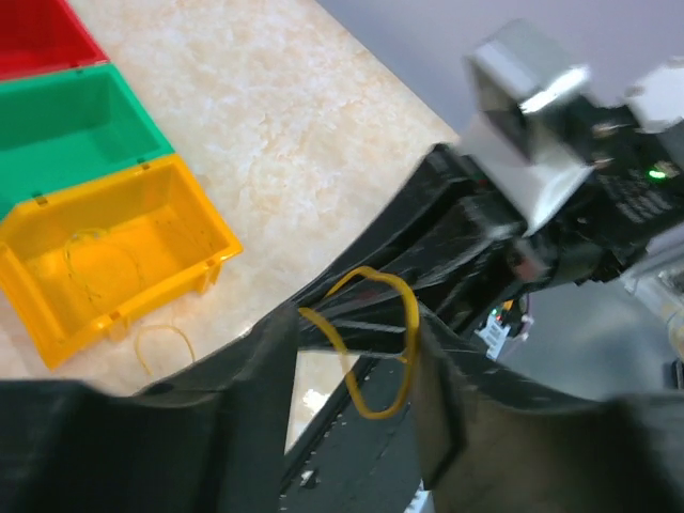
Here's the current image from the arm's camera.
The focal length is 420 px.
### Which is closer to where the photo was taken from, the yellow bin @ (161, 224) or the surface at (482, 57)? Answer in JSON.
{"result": "surface at (482, 57)"}

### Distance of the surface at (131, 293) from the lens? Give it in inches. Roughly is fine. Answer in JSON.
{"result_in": 16}

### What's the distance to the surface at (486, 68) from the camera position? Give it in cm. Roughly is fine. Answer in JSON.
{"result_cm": 15}

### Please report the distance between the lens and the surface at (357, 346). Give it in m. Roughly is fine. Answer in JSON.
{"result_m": 0.21}

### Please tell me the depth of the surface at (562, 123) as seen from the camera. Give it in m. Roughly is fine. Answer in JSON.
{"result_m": 0.15}

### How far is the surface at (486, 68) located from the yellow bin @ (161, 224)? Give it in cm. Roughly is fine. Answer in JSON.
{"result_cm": 39}

